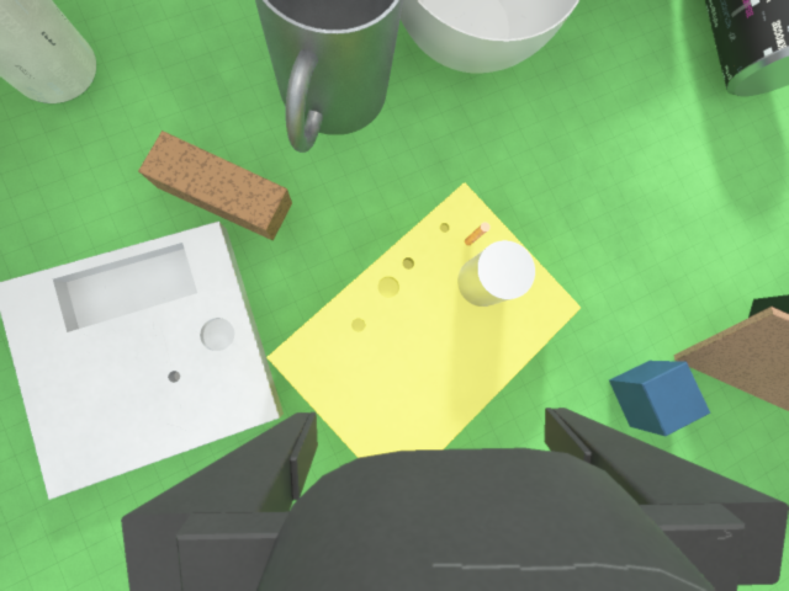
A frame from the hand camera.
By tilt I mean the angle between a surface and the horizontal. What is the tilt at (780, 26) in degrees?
46
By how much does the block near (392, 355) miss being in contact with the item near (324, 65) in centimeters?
7.8
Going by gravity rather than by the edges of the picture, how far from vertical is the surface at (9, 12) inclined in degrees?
0
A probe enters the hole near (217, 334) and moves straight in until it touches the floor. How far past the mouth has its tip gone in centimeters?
0.6
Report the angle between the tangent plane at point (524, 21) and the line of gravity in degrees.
44
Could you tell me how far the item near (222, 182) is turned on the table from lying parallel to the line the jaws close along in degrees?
25
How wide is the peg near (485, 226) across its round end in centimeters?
0.5
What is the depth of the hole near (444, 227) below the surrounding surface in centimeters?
0.4
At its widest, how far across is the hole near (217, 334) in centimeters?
2.0
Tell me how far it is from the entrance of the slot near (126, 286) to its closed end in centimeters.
1.3
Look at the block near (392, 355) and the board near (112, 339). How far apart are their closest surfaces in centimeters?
0.8
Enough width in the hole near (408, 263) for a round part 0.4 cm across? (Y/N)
Y
